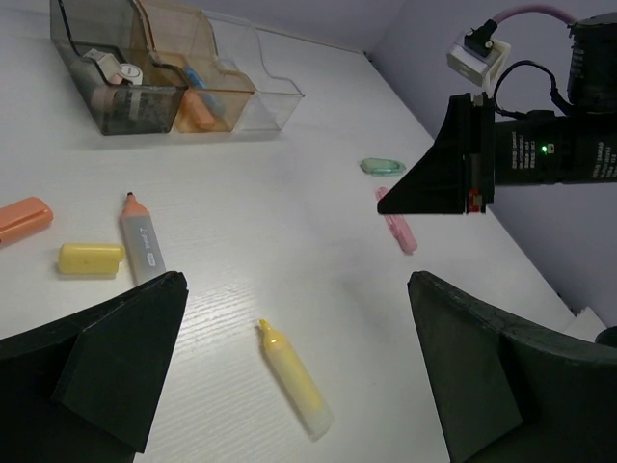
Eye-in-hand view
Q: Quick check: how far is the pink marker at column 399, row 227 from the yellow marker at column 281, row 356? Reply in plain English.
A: The yellow marker at column 281, row 356 lies at a distance from the pink marker at column 399, row 227 of about 10.7 inches.
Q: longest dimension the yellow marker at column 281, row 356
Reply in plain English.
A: The longest visible dimension of the yellow marker at column 281, row 356 is 4.1 inches.
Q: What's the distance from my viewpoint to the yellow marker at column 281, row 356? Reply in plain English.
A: The range from the camera to the yellow marker at column 281, row 356 is 12.5 inches.
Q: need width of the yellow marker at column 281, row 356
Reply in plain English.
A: The physical width of the yellow marker at column 281, row 356 comes out to 0.9 inches.
